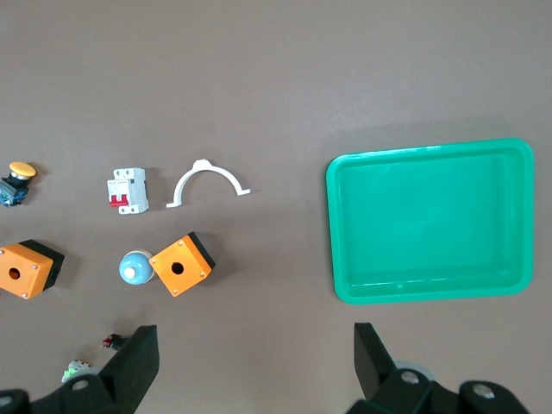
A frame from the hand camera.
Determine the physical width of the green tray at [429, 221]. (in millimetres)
336mm

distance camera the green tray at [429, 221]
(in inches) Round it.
The depth is 23in.

